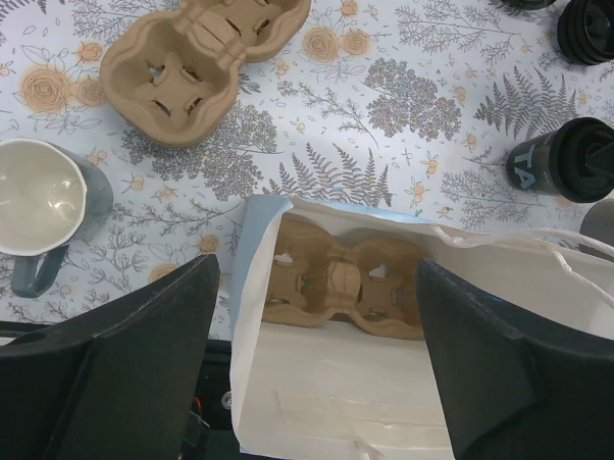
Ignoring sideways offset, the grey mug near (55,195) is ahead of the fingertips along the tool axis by 0.171 meters.
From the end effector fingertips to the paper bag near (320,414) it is 0.115 meters.
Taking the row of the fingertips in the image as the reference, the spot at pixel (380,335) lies below it.
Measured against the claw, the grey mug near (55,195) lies left.
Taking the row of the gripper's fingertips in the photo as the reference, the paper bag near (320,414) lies below it.
